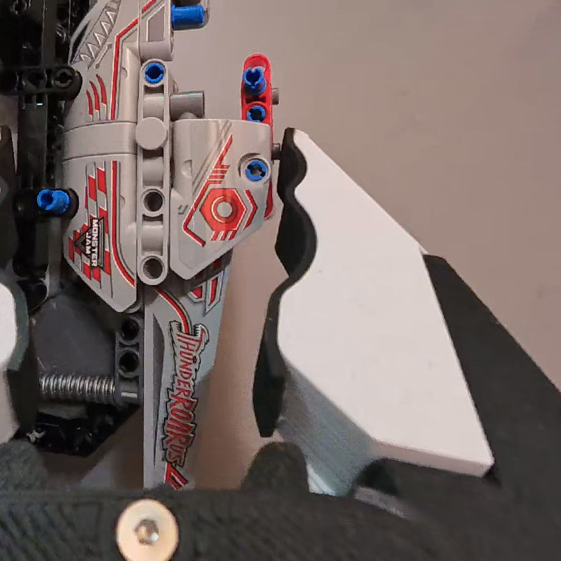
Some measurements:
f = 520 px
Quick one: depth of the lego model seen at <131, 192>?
120 millimetres
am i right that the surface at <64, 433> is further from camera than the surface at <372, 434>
Yes
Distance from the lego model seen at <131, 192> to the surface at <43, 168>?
26 millimetres
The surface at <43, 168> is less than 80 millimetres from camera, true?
No
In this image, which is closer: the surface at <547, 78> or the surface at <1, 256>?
The surface at <1, 256>
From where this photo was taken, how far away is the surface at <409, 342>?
84 millimetres
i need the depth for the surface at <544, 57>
279 millimetres
